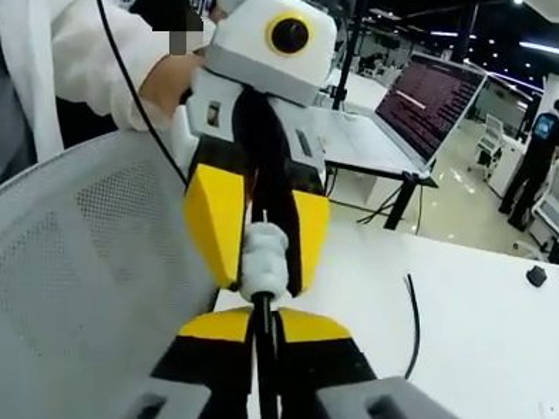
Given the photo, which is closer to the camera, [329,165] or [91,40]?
[91,40]

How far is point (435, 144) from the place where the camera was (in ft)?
1.748

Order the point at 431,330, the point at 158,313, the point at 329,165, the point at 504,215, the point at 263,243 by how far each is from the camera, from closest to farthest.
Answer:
1. the point at 263,243
2. the point at 158,313
3. the point at 431,330
4. the point at 329,165
5. the point at 504,215

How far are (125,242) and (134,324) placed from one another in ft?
0.276

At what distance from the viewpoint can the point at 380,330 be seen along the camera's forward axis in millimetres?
411

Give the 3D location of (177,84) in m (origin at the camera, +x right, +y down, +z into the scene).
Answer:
(-0.084, -0.101, 0.219)

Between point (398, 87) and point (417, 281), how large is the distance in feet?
1.717

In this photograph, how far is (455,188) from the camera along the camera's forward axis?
3.116 meters

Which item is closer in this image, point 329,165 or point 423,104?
point 329,165

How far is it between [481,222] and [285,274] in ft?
10.470

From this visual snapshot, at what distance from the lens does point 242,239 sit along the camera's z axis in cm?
11.4

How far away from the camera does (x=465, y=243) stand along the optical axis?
2141 mm

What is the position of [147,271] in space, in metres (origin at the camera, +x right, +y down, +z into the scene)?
(-0.136, 0.068, 0.286)

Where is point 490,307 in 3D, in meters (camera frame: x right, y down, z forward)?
(0.434, 0.217, 0.486)

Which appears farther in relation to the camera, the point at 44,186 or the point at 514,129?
the point at 514,129

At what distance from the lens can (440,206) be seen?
2.599m

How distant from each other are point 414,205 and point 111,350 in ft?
8.616

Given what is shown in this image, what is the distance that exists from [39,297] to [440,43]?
579.6 cm

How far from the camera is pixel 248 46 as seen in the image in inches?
5.94

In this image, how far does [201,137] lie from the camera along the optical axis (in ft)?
0.429

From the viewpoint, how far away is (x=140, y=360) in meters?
0.254

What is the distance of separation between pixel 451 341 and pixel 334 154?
40.7 cm

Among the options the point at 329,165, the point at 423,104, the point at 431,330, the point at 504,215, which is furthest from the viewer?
the point at 504,215
